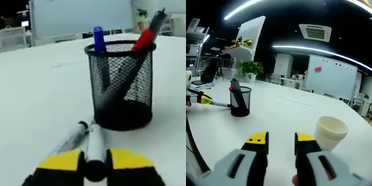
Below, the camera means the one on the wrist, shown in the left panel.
[request] Looking at this photo, what's the depth of the point at 174,143, in cm?
[reply] 18.3 cm.
[request] how far away is the point at 41,78 from the blue-capped marker near 97,38
In cm, please.
[reply] 30.0 cm.
[request] Estimate the distance from the camera to the blue-capped marker near 97,38. In cm, please.
[reply] 18.1 cm.
[request] Depth of the point at 125,84 from the viewer, in cm?
[reply] 19.7 cm.
[request] If I'm looking through this camera, how far away is the point at 110,17, in cm?
[reply] 145.6 cm.
[request] From this vantage point, how far off is the point at 53,160, in cm?
[reply] 9.8 cm.
[request] What is the Euclidean distance between the point at 53,160 and the point at 125,84, in cm?
[reply] 12.4 cm.
[request] Estimate the distance that separates the point at 110,17 and the point at 3,110. In cm, please.
[reply] 137.9 cm.
